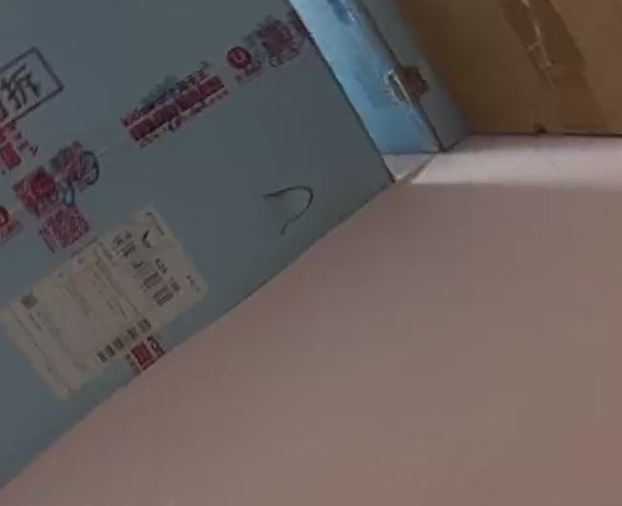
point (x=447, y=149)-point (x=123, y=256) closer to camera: Point (x=123, y=256).
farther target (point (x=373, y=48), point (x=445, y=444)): Point (x=373, y=48).
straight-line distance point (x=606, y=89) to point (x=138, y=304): 33 centimetres.
